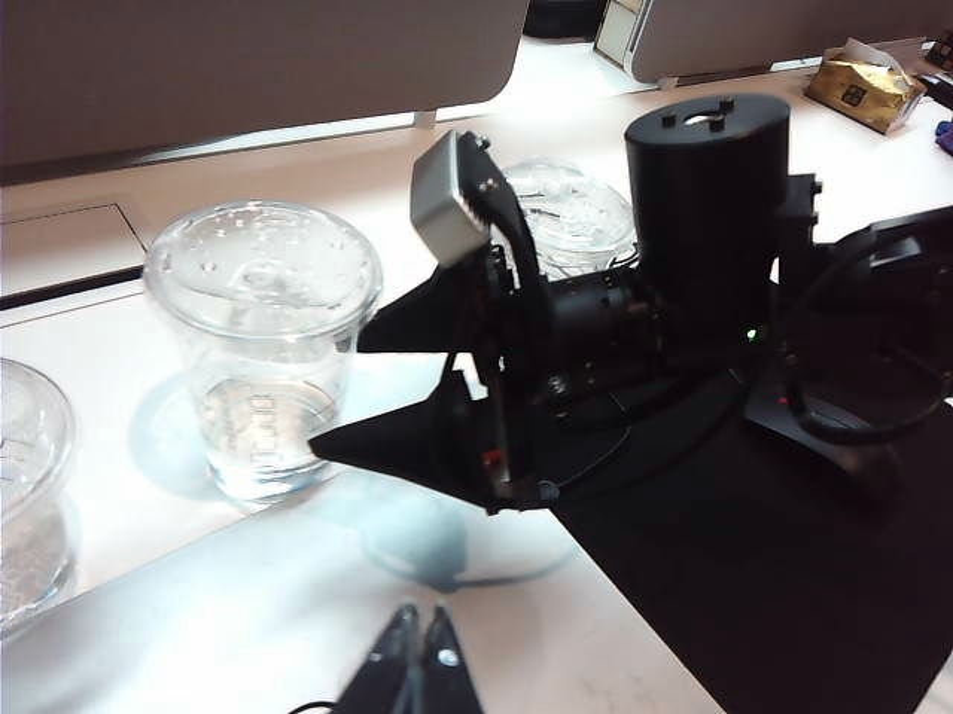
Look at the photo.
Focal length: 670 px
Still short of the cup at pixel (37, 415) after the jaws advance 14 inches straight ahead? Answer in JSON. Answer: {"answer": false}
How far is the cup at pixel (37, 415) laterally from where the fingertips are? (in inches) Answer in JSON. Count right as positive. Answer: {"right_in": -6.3}
